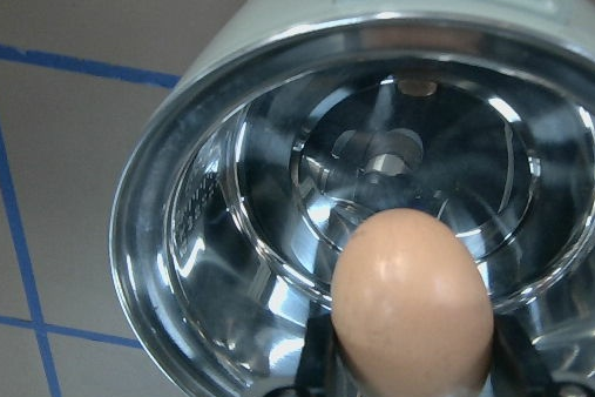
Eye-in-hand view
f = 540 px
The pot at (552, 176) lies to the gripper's right.
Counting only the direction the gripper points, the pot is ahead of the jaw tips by 12.5 cm.
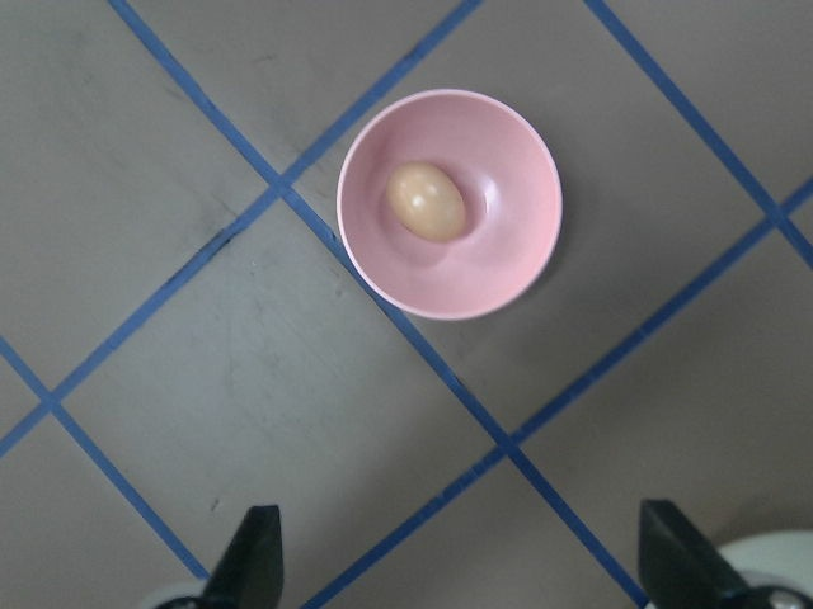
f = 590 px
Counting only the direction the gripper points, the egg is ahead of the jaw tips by 22.4 cm.
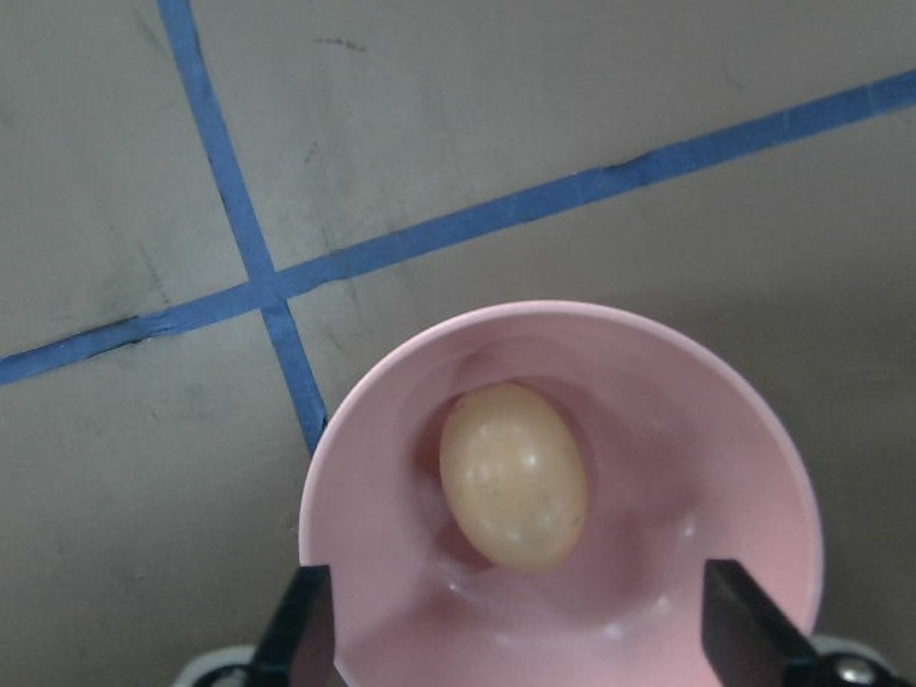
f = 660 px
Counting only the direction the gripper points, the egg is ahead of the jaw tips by 3.5 cm.
